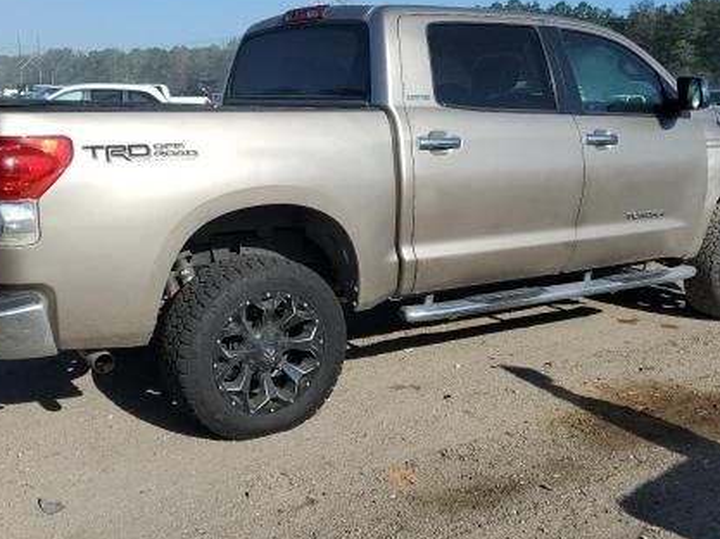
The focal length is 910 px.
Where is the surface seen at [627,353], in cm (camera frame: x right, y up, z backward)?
(162, -51, -553)

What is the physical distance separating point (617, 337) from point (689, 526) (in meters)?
2.59

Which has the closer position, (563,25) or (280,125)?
(280,125)

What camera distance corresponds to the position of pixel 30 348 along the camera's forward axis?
142 inches

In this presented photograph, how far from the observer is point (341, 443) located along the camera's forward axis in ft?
13.6

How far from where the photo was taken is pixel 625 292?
7.04 meters

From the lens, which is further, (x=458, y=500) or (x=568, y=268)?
(x=568, y=268)

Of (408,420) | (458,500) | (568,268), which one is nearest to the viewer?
(458,500)

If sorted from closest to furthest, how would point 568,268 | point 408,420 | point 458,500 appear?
point 458,500
point 408,420
point 568,268

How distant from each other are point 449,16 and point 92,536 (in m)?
3.16

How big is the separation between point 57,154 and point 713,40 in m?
74.6

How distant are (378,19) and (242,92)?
4.68 ft

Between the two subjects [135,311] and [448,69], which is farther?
[448,69]

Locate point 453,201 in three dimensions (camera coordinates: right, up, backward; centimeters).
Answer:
(47, 35, -461)

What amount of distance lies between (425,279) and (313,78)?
1354mm

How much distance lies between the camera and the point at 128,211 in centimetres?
366

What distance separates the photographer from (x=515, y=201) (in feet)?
16.0

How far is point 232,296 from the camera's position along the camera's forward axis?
3.94 metres

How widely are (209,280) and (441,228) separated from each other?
4.20 feet

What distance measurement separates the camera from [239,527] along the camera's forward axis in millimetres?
3388

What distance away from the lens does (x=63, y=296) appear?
11.9ft

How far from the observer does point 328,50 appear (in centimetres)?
503

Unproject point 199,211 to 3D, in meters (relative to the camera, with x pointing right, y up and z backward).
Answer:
(-0.68, 0.25, -3.86)
